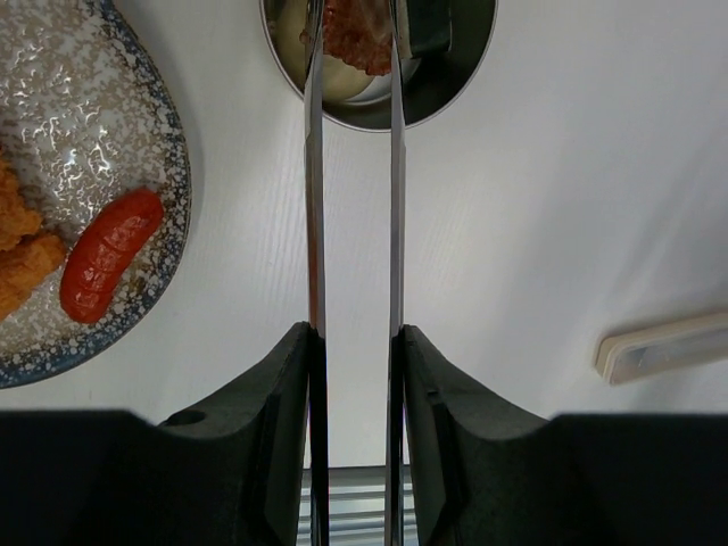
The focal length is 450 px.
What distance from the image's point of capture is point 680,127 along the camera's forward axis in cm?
35.2

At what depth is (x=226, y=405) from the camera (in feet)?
0.262

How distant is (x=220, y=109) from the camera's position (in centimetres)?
26.0

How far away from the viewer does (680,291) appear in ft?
1.439

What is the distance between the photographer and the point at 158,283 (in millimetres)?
276

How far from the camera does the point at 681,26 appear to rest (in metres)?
0.314

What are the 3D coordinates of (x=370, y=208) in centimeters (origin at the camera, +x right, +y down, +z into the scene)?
(0.3, -4.8, 31.2)

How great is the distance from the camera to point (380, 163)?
30.0 centimetres

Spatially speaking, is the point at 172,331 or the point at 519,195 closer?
the point at 172,331

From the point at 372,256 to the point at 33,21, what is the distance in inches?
9.06

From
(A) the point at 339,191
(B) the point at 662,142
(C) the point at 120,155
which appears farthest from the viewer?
(B) the point at 662,142

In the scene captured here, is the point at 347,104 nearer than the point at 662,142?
Yes

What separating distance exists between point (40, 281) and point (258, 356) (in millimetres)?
150

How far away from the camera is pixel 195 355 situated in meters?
0.326

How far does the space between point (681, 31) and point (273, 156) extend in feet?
1.000

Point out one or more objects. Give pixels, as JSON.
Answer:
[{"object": "single tin", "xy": [455, 97]}]

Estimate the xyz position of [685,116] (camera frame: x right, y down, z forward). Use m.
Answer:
(0.254, -0.128, 0.349)

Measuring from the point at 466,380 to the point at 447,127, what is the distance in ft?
0.796
